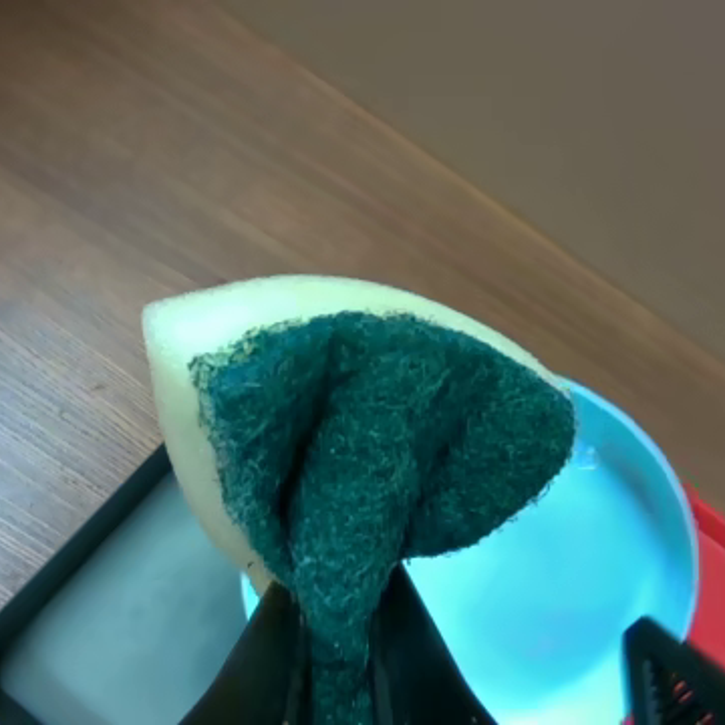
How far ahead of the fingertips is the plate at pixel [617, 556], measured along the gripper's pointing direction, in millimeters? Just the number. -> 141
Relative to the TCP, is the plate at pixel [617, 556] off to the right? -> Yes.
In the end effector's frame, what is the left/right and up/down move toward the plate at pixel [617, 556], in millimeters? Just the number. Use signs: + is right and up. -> 116, -123
